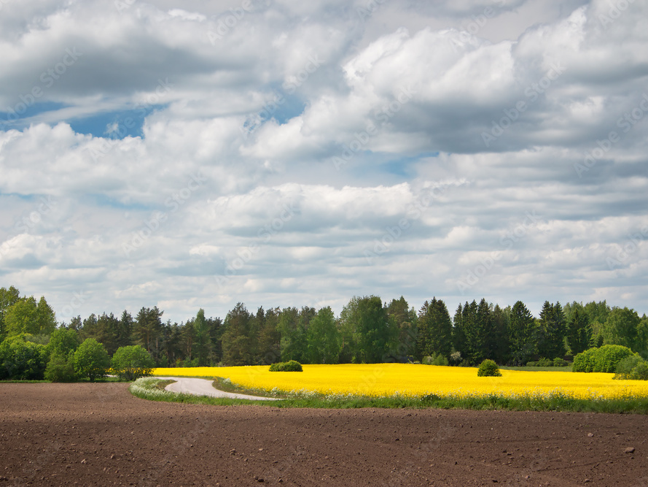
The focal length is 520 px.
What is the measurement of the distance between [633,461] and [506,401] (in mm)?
10033

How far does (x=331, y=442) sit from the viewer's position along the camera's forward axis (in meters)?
16.0

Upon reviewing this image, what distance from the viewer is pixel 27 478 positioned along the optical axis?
11.8 meters

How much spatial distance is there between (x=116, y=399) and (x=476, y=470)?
2752 centimetres

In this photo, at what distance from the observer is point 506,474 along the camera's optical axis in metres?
12.9

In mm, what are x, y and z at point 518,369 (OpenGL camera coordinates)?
(24889, -16060, -66824)

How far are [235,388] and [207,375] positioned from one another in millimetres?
21518

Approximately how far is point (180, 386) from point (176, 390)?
574 centimetres

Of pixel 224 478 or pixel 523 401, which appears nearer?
pixel 224 478

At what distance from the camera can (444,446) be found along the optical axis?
1560cm

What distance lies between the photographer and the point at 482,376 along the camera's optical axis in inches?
1872

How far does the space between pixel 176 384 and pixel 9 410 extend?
915 inches

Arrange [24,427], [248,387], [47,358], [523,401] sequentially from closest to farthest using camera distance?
[24,427], [523,401], [248,387], [47,358]

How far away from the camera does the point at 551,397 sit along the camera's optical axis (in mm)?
23645

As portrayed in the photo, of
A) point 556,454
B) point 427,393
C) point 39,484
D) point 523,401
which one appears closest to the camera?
point 39,484

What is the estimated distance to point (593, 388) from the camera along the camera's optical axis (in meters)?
30.7

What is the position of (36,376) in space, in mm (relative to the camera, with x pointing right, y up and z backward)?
(-33121, -15283, -60064)

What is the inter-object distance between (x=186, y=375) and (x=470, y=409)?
47.7 metres

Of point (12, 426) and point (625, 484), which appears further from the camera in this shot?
point (12, 426)

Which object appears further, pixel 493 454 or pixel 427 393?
pixel 427 393

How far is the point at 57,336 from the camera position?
5876 centimetres

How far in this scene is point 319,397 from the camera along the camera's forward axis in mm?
29215

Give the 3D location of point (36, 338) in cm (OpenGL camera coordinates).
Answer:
(-4240, -1402, -7709)
